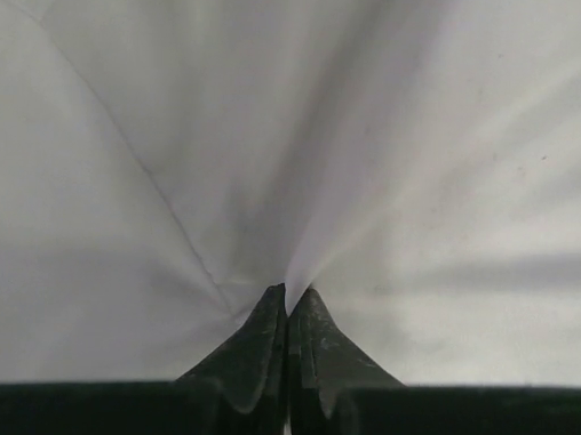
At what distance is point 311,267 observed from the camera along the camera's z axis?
0.149m

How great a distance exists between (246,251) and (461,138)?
7.1 cm

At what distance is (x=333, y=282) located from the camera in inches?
5.87

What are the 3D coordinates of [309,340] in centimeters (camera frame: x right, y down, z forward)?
(0.4, 2.4, 9.6)

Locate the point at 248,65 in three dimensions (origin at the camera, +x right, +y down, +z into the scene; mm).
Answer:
(-11, -42, 137)

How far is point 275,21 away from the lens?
0.132 metres

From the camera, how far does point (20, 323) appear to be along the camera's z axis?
0.173 metres

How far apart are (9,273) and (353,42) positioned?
134mm

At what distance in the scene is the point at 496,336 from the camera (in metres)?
0.147

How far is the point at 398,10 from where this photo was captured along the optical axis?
4.97 inches

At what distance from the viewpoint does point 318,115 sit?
0.137 m

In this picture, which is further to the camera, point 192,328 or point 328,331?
point 192,328

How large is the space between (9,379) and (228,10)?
158 mm

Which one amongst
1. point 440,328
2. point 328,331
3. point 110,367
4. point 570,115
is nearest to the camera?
point 328,331

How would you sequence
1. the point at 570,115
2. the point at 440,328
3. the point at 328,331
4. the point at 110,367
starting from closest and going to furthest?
the point at 328,331 < the point at 570,115 < the point at 440,328 < the point at 110,367

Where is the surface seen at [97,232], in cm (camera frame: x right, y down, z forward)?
(-6.1, 0.5, 15.7)

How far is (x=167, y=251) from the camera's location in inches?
6.13

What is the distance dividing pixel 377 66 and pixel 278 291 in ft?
0.215

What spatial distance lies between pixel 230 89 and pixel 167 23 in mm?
25

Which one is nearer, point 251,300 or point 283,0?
point 283,0

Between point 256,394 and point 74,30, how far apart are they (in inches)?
4.79

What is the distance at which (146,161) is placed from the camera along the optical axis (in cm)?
15.1

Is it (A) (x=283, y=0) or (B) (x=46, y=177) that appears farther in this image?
(B) (x=46, y=177)
